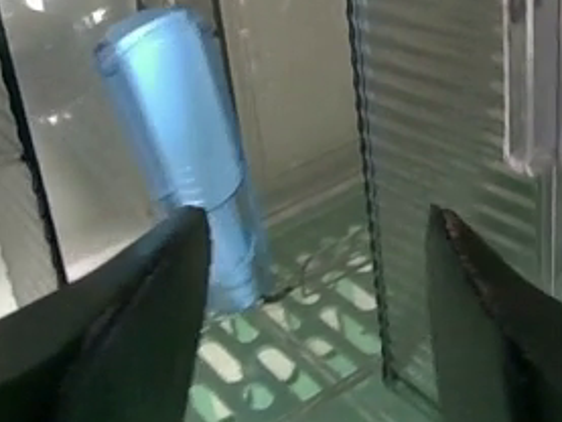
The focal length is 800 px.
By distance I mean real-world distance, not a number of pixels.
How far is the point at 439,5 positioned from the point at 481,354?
6.5cm

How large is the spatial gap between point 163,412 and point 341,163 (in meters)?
0.200

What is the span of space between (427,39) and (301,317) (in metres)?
0.139

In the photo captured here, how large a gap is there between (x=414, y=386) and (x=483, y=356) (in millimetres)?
114

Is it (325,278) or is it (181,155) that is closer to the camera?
(181,155)

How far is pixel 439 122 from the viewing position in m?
0.144

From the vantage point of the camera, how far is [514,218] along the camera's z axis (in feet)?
0.452

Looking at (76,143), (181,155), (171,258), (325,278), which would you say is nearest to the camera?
(171,258)

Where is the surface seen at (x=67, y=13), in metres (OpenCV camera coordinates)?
(-0.063, -0.059, 0.236)

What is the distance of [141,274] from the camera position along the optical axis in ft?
0.360

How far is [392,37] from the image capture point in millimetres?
145

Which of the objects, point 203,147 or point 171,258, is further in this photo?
point 203,147

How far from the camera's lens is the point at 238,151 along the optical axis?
0.203 meters

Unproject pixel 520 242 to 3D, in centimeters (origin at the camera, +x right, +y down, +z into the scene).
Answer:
(4.3, 0.6, 14.0)

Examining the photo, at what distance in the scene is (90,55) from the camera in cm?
24.4

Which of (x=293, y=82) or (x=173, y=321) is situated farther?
(x=293, y=82)

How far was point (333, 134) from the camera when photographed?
0.991 ft

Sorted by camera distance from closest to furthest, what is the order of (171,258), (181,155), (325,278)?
(171,258), (181,155), (325,278)

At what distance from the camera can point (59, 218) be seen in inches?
10.19

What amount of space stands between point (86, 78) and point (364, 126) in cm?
11.3

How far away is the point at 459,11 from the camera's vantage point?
12.7 cm

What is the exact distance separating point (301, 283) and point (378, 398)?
6.1 cm

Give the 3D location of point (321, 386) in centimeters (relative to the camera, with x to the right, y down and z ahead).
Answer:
(1.2, 5.0, 23.2)
